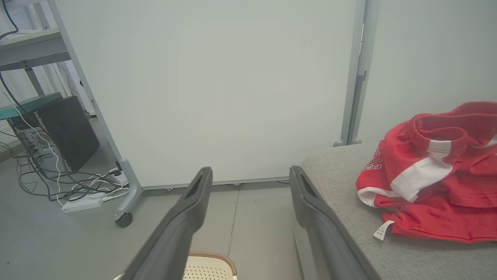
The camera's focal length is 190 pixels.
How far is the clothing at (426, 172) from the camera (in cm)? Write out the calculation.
Real size: about 16.2 cm
Edges: (426, 113), (426, 238)
Size in pixels = 238 - 113 = 125 px
Distance from the camera = focal length * real size / size in pixels = 190 * 16.2 / 125 = 24.6 cm
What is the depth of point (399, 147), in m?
0.269
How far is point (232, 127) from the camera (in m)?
0.773
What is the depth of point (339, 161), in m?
0.446
